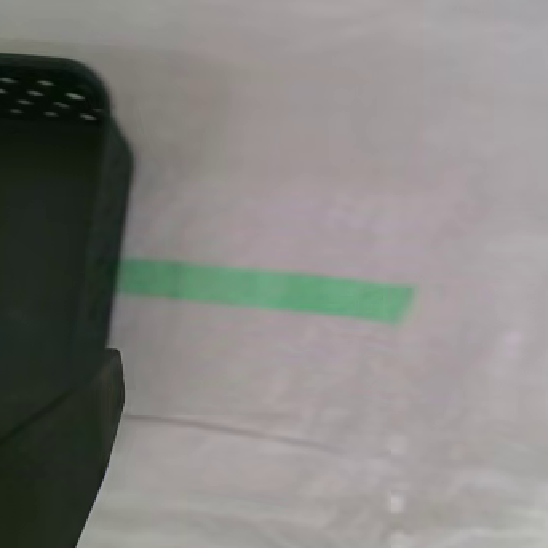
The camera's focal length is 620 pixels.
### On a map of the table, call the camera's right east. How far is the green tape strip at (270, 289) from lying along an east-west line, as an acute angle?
Approx. 7 degrees

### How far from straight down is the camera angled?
Approx. 11 degrees

